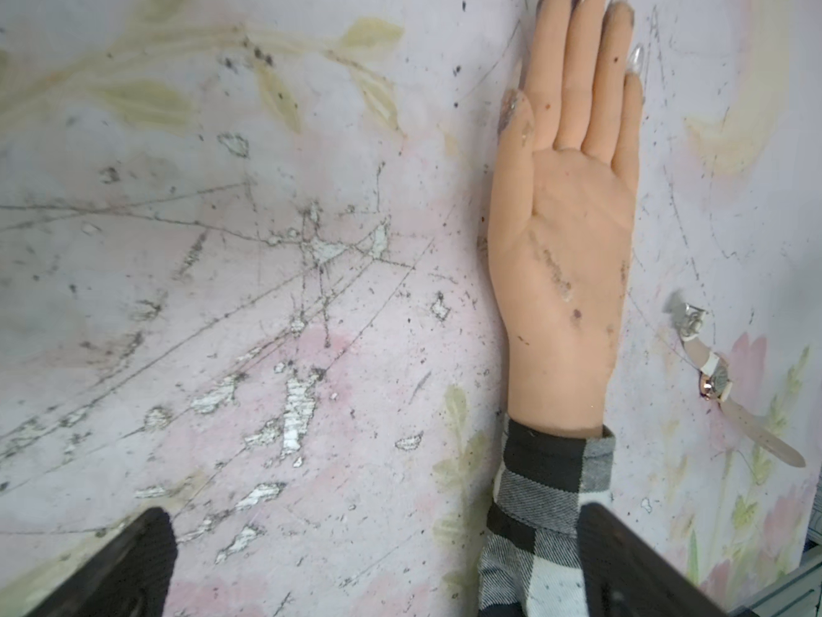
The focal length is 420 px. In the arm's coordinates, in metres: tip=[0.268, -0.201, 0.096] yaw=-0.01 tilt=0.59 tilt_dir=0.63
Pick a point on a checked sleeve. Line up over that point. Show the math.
Checked sleeve: at (535, 550)
Spot straight below the gripper: (277, 404)
Gap right in the image ~ 0.108 m
Gap up in the image ~ -0.073 m
Image right, in the arm's axes = (cos(yaw), sin(yaw)) = (cos(-0.01), sin(-0.01)) = (1.000, -0.010)
Image up, in the arm's axes = (-sin(yaw), cos(yaw)) = (0.010, 1.000)
Move = gap right * image right + gap up * image up = 0.108 * (1.000, -0.010) + (-0.073) * (0.010, 1.000) = (0.107, -0.074) m
Target = tip + move = (0.268, -0.201) + (0.107, -0.074) = (0.375, -0.275) m
Distance to move = sqrt(0.107**2 + (-0.074)**2) = 0.130 m
Lined up already (within 0.02 m)? 0.130 >= 0.02, so no
